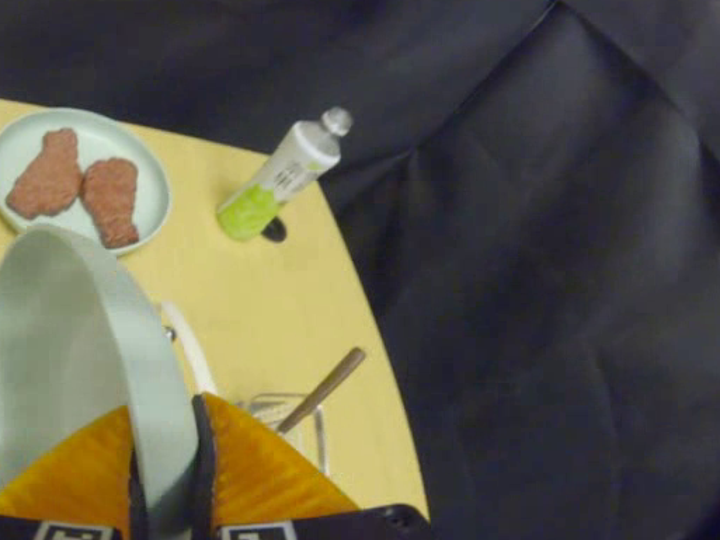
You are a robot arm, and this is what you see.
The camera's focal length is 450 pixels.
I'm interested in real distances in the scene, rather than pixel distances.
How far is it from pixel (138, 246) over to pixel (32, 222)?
107 millimetres
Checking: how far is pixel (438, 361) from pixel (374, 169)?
504 millimetres
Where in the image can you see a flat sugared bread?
not in the image
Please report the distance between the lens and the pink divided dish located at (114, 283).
not in view
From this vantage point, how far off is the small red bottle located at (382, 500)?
not found
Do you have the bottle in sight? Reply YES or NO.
YES
